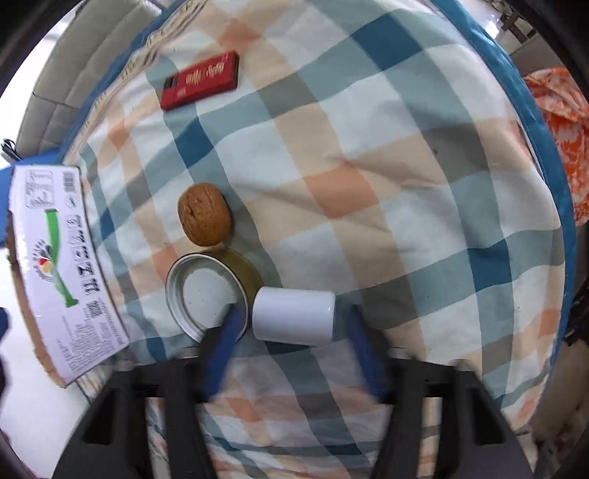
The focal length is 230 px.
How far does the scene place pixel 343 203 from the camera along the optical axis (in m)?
0.122

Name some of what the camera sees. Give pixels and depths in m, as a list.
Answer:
- brown walnut (204, 214): 0.126 m
- silver-rimmed lid (204, 290): 0.137 m
- white cylinder (294, 315): 0.104 m
- cloth (368, 155): 0.112 m

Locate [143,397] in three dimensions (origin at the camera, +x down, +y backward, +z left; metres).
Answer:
(0.051, -0.054, 0.052)

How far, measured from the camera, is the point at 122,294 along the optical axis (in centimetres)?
19.3

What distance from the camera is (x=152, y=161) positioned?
15.2cm

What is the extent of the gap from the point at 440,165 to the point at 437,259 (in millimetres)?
54

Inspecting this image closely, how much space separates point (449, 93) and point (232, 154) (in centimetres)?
14.1

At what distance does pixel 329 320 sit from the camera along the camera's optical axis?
10.1 cm

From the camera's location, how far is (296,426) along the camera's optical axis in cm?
15.8

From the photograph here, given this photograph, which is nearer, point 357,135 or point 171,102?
point 357,135

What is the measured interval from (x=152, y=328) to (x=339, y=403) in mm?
186

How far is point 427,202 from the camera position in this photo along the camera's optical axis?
0.353 ft

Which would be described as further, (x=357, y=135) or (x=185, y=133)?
(x=185, y=133)

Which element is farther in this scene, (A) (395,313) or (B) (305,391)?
(B) (305,391)

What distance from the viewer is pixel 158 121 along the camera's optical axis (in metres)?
0.144

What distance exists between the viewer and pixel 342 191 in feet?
0.396

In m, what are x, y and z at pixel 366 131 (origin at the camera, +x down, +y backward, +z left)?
(-0.066, -0.108, -0.041)

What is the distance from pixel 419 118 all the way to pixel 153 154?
0.637ft
